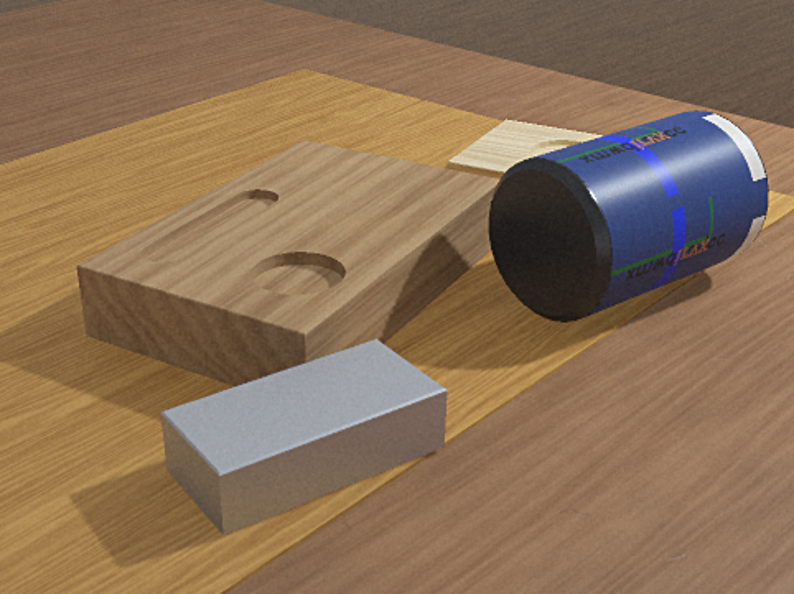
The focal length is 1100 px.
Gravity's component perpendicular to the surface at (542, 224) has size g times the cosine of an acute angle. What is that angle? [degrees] 90°
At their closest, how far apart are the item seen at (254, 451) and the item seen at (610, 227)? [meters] 0.10 m
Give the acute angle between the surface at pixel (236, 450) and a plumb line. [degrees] 90°
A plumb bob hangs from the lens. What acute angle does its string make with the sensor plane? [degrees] 28°
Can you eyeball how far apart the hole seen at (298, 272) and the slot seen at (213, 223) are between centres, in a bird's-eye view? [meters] 0.07 m
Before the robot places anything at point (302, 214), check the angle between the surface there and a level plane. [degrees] 0°
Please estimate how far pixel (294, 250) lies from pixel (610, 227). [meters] 0.13 m
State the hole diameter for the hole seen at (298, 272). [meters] 0.04 m
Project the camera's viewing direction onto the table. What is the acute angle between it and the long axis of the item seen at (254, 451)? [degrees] 54°
